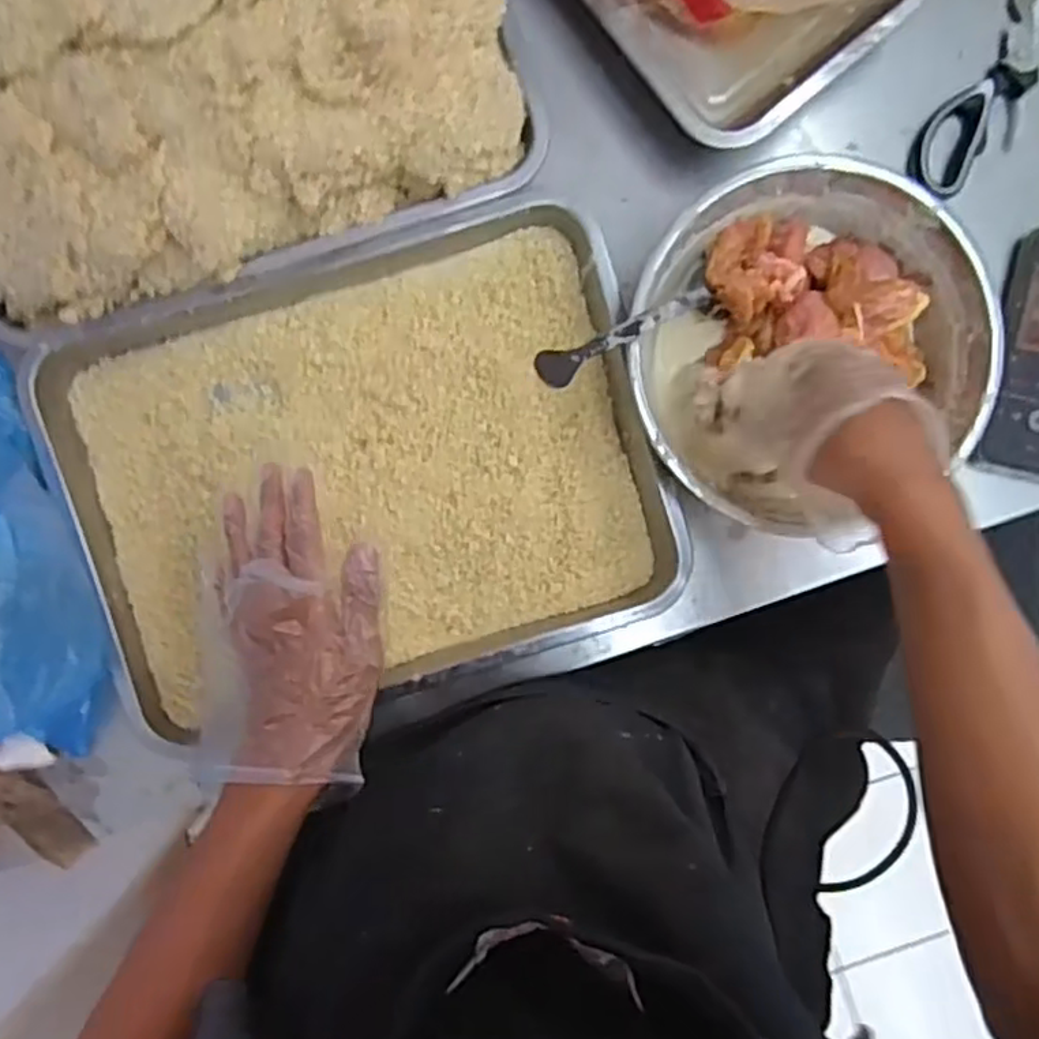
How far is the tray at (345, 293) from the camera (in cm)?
55.7
